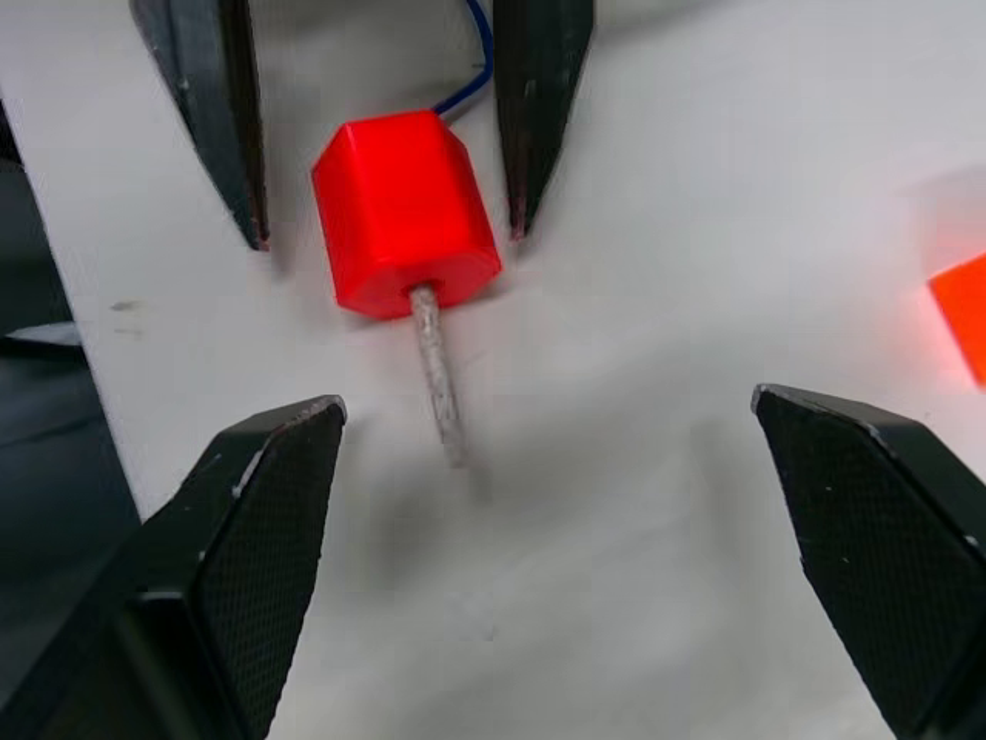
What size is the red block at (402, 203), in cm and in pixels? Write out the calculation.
Physical span ≈ 3.1 cm
Endpoints: (385, 117), (419, 285)
Span in pixels = √((419 - 385)² + (285 - 117)²) = 171 px
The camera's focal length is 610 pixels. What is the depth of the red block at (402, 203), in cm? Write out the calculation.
Depth = focal length × physical span / span in pixels = 610 × 3.1 / 171 = 11.1 cm
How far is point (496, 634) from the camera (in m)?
0.115
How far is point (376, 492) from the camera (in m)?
0.117
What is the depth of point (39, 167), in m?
0.124
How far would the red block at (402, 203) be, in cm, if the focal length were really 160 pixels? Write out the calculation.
Depth = focal length × physical span / span in pixels = 160 × 3.1 / 171 = 2.9 cm
